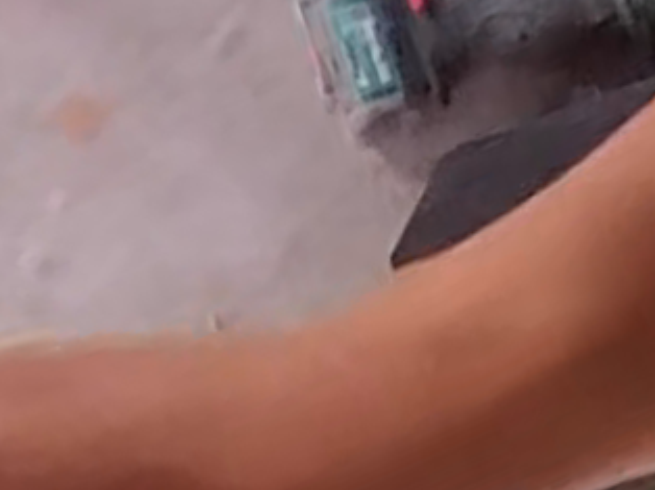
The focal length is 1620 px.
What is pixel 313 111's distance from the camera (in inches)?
35.65

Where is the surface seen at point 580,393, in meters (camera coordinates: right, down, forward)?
(0.046, 0.027, 0.295)

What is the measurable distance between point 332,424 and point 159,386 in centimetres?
3.2

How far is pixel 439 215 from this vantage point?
2.420 feet

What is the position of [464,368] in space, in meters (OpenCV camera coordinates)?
(0.025, 0.022, 0.293)

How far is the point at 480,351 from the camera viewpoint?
295 millimetres

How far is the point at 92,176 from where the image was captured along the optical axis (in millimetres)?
912

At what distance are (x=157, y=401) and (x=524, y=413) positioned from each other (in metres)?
0.065

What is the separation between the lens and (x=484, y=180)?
29.49 inches

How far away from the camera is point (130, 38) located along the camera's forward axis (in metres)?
0.923

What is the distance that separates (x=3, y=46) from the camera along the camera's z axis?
3.050 ft

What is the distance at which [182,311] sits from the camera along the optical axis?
0.873m

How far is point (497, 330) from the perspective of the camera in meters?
0.299

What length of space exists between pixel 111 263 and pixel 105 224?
2.4cm

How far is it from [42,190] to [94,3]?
0.371 feet

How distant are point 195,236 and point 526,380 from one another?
0.614 m

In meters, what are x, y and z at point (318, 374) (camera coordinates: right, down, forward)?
(-0.002, 0.023, 0.293)
